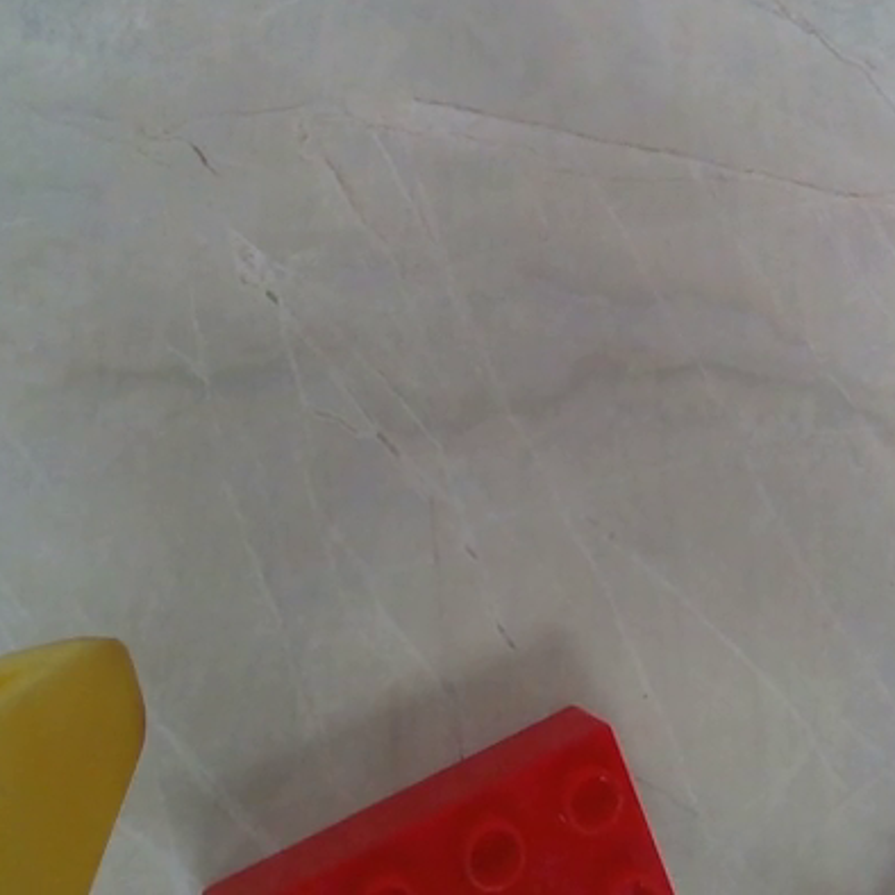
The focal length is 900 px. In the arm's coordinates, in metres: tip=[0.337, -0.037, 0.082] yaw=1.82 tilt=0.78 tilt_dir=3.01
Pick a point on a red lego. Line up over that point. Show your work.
Red lego: pixel (480, 827)
Where the gripper would land: (455, 652)
Gap right in the picture ≈ -0.001 m
Gap up in the picture ≈ -0.023 m
Picture right, in the arm's axes = (cos(yaw), sin(yaw)) = (cos(1.82), sin(1.82)) = (-0.247, 0.969)
Picture up, in the arm's axes = (-sin(yaw), cos(yaw)) = (-0.969, -0.247)
Move = gap right × picture right + gap up × picture up = -0.001 × (-0.247, 0.969) + (-0.023) × (-0.969, -0.247) = (0.023, 0.005) m
Goal = tip + move = (0.337, -0.037) + (0.023, 0.005) = (0.360, -0.032) m
Distance to move = √(0.023² + 0.005²) = 0.024 m
Lined up before the move (within 0.02 m)? 0.024 ≥ 0.02, so no
